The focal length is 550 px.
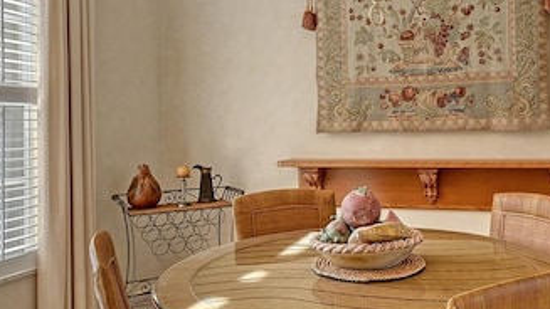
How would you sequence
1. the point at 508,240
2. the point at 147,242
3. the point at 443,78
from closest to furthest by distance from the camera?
1. the point at 508,240
2. the point at 443,78
3. the point at 147,242

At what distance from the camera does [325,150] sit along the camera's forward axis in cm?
378

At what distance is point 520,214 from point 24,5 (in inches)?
107

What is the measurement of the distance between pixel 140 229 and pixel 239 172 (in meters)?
0.79

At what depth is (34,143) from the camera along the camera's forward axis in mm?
3160

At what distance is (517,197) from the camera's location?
2.29 m

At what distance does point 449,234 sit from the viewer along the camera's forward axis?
225 centimetres

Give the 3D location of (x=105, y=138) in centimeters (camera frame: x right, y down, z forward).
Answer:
(-108, -11, 375)

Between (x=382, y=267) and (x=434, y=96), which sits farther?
(x=434, y=96)

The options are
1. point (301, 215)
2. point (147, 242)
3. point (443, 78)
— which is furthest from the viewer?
point (147, 242)

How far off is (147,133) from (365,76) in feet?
5.44

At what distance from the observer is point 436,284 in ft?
5.22

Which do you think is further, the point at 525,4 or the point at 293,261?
the point at 525,4

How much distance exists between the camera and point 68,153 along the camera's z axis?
3215 millimetres

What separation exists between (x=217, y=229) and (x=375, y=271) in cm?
257

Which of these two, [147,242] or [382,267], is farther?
[147,242]

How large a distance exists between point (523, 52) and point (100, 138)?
2711 millimetres

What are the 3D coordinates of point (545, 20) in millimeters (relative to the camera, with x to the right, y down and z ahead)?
(1619, -797, 3079)

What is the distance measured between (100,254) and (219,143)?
2.61 m

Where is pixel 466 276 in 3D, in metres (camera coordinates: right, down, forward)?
(0.59, 0.37, 1.66)

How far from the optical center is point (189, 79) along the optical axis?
4225 mm

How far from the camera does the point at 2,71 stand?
297 centimetres

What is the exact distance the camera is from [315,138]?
382 cm
